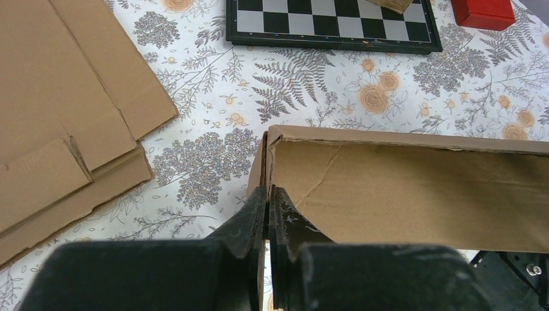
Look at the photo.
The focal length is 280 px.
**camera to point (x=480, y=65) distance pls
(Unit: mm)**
437 millimetres

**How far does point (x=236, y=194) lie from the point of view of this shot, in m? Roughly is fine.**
0.33 metres

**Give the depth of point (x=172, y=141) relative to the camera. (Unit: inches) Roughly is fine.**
13 inches

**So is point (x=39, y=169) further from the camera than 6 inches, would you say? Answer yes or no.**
Yes

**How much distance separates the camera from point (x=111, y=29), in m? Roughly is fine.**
0.36 metres

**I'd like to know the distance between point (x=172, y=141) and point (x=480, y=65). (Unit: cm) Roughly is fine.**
48 centimetres

